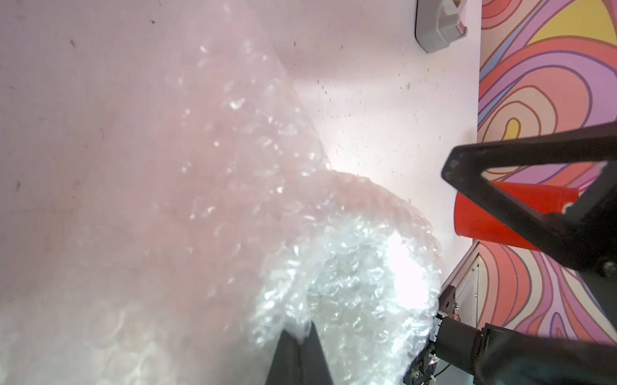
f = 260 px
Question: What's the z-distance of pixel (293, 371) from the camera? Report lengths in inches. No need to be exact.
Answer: The depth is 3 in.

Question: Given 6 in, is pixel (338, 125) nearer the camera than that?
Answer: No.

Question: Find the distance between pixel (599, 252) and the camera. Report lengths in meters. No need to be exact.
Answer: It's roughly 0.13 m from the lens.

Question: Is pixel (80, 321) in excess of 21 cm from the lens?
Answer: No.

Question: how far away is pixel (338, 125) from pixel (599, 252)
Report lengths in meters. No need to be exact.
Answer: Close to 0.17 m.

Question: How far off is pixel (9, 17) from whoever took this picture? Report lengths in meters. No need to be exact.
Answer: It's 0.09 m away.

